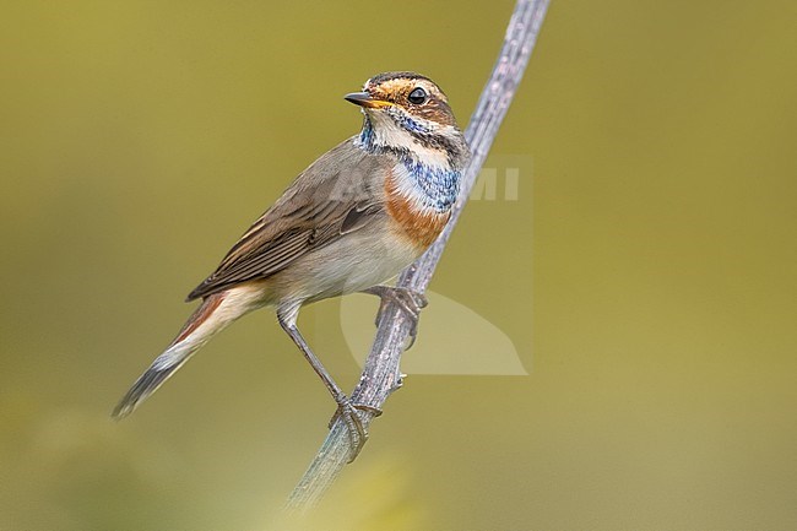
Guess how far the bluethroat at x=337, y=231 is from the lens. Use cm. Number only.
40.2

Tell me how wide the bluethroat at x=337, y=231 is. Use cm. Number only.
5.1

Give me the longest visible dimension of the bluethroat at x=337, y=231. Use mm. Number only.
128

